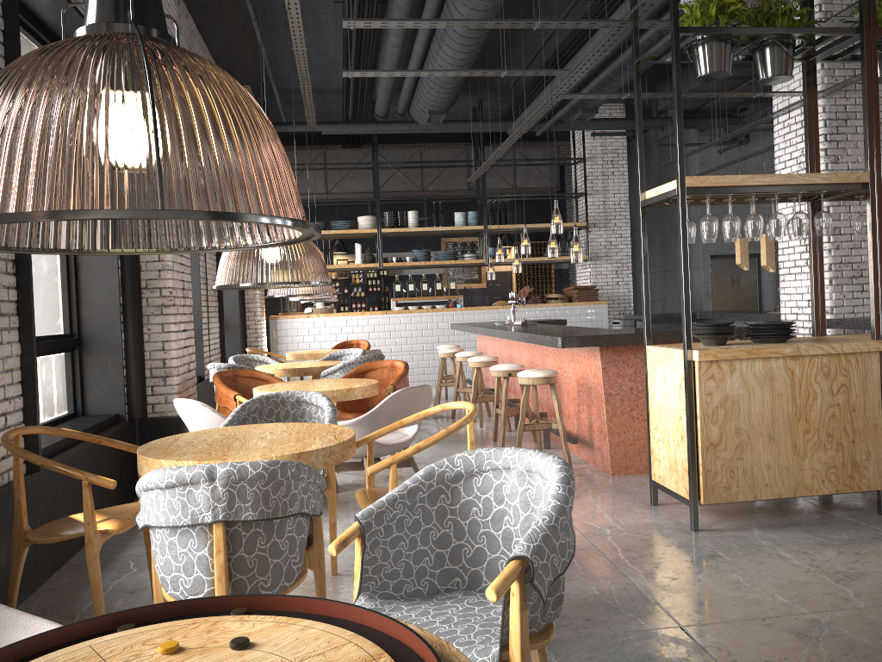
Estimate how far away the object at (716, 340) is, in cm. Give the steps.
Opposite edges: (694, 336), (734, 337)
Real size: about 24.8 cm
Size in pixels = sqrt((734 - 694)^2 + (337 - 336)^2) = 40 px
Focal length: about 760 px
Distance = focal length * real size / size in pixels = 760 * 24.8 / 40 = 471.2 cm
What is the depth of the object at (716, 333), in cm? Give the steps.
Opposite edges: (692, 333), (735, 333)
Real size: about 26.4 cm
Size in pixels = 735 - 692 = 43 px
Distance = focal length * real size / size in pixels = 760 * 26.4 / 43 = 466.6 cm
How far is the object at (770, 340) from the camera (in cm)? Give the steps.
Opposite edges: (749, 338), (792, 337)
Real size: about 26.5 cm
Size in pixels = sqrt((792 - 749)^2 + (338 - 337)^2) = 43 px
Distance = focal length * real size / size in pixels = 760 * 26.5 / 43 = 468.4 cm
